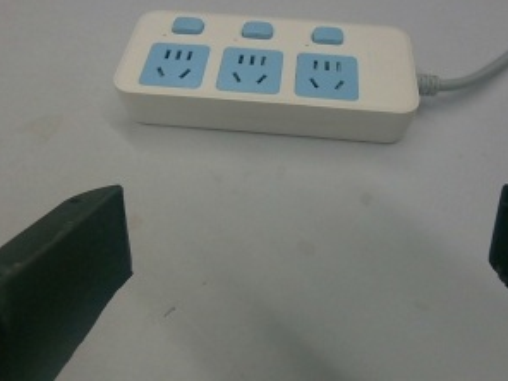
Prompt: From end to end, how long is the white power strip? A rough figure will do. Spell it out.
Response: Six inches

